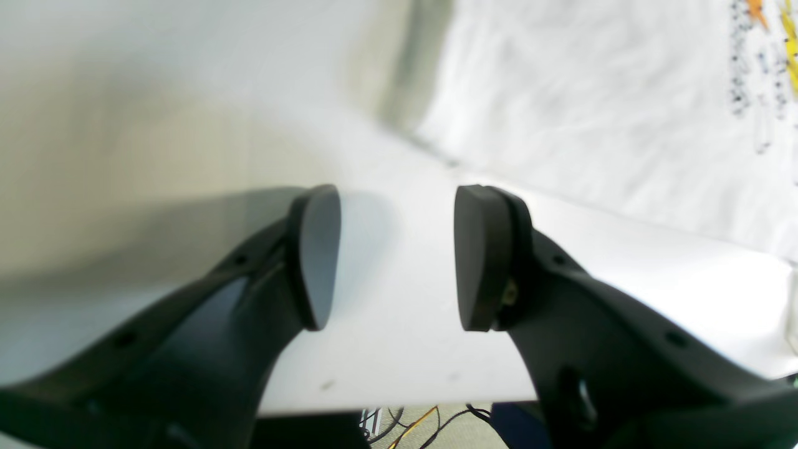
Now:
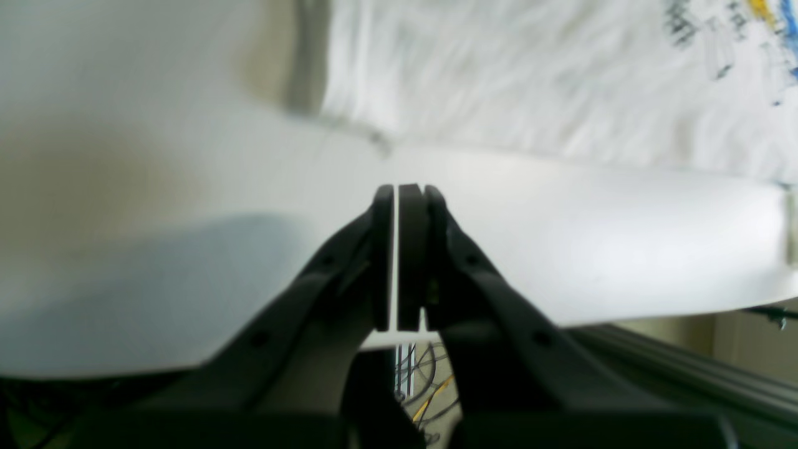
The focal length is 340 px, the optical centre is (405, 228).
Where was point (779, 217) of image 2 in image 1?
[786, 295]
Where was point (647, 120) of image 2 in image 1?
[700, 186]
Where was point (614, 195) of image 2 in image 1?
[661, 256]
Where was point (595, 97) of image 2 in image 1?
[661, 155]
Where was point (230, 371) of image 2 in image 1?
on the gripper
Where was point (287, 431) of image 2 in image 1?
on the gripper
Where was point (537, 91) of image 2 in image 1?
[613, 141]
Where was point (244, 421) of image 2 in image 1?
on the gripper
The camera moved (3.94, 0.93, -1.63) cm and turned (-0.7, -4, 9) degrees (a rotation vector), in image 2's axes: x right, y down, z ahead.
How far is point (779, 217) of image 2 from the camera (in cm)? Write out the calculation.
In image 1: (786, 295)
Lens distortion: too large to triangulate
Depth by eye ≈ 28.4 cm
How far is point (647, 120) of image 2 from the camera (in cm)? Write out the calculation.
In image 1: (700, 186)
Lens distortion: small
Without the rotation = (700, 186) rotated by (0.7, 4, -9) degrees = (734, 128)
Disparity in x = 734 - 647 = 87 px
Pixels from centre = 734 - 405 = 329 px
Depth = (focal length · move right - pixels from centre · move ahead) / disparity = (340 · 3.94 - 329 · (-1.63)) / 87 = (1339.6 - (-536.27)) / 87 = 1875.87 / 87 = 21.6 cm
